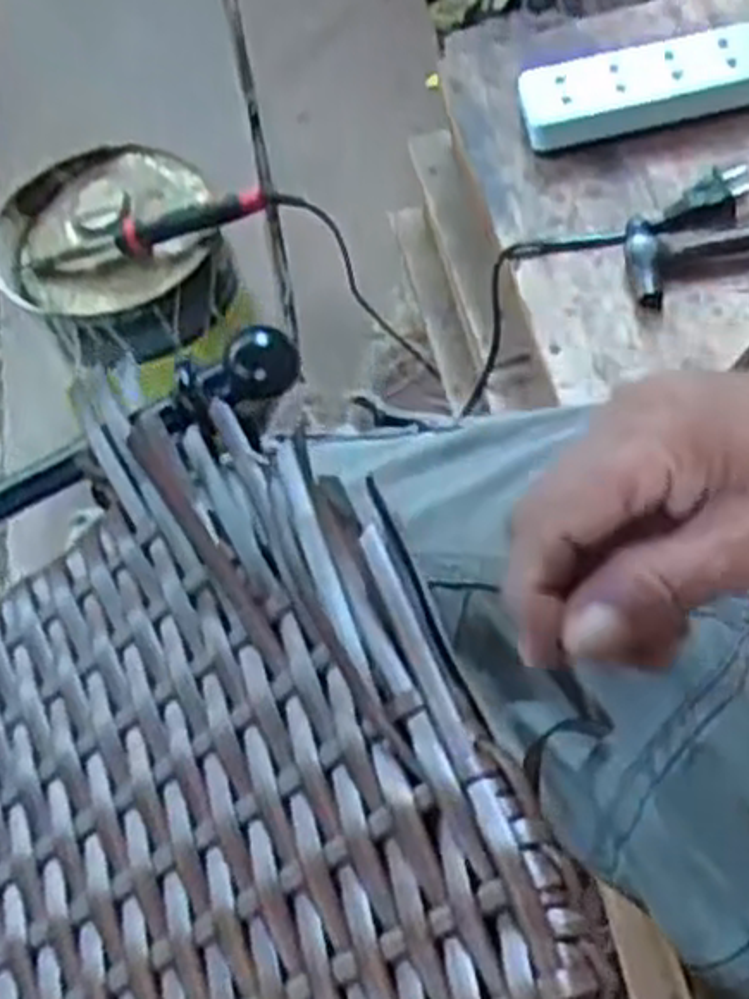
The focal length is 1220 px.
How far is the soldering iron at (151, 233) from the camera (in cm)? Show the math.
Edge pixels: (45, 256), (259, 212)
True size parallel to the image plane ~ 15.8 cm
Size in the image = sqrt((259 - 45)**2 + (256 - 212)**2) = 218 px
Distance from the camera = focal length * true size / size in the image = 1220 * 15.8 / 218 = 88.4 cm
